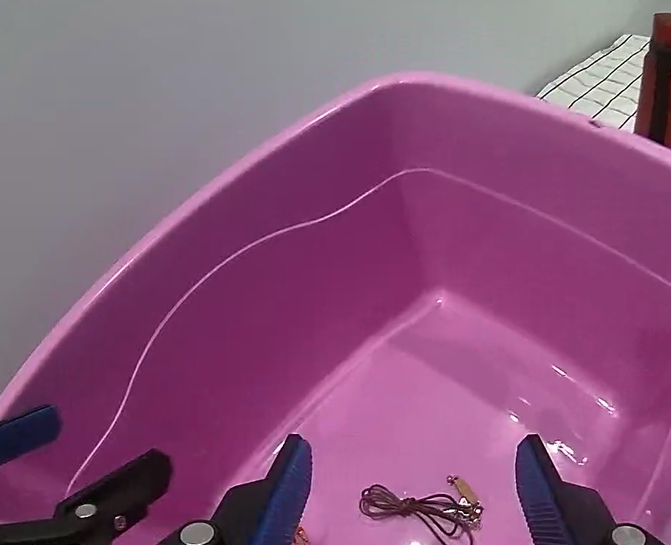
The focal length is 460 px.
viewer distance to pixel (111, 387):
9 inches
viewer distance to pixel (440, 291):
14 inches
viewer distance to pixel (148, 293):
9 inches
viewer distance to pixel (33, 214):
10 inches
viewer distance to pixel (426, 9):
15 inches
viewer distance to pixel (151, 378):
9 inches
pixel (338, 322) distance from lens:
13 inches
